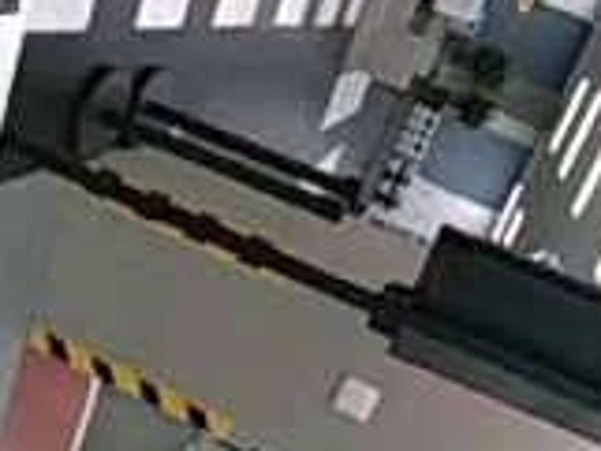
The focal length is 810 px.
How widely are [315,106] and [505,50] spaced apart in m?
6.41

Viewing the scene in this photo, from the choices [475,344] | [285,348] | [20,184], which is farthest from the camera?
[285,348]

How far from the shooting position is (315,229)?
2.91 meters

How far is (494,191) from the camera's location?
39.235 ft

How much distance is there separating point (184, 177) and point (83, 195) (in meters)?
0.37

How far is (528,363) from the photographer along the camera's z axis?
67.14 inches

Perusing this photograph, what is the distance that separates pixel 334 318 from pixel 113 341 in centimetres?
77.4

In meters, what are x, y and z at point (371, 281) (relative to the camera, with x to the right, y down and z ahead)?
(0.237, 0.188, 2.689)

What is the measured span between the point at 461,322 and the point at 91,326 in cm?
148.3

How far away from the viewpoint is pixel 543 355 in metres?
1.74

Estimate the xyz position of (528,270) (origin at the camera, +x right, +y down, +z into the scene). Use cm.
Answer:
(50.6, 10.1, 178.3)

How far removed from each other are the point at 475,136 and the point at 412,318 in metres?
10.63

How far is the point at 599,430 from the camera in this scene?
1.80 meters

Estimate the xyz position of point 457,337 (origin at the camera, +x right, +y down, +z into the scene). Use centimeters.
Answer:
(33.7, 24.2, 172.7)

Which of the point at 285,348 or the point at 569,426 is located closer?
the point at 569,426

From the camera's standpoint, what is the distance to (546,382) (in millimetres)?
1702

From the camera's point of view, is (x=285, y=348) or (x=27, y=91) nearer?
(x=27, y=91)

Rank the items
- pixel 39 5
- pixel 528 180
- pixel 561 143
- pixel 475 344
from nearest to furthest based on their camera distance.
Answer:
1. pixel 475 344
2. pixel 39 5
3. pixel 561 143
4. pixel 528 180

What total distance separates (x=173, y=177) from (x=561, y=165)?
777.0 cm

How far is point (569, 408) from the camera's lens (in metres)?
1.80

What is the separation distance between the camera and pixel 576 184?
8.56m

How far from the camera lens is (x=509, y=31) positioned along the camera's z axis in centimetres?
1167.8

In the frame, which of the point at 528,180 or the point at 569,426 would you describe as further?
the point at 528,180
